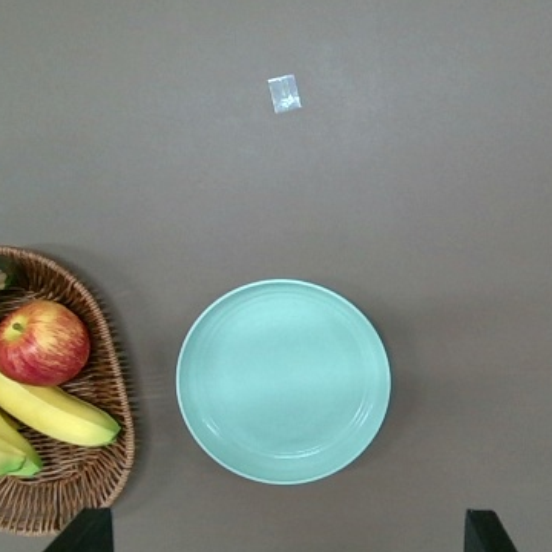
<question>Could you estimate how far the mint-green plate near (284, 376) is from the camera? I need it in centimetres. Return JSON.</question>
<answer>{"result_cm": 57.2}</answer>
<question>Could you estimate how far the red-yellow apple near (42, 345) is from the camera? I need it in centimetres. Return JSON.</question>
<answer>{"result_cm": 49.8}</answer>
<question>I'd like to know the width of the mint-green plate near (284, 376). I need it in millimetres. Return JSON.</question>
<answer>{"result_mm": 198}</answer>
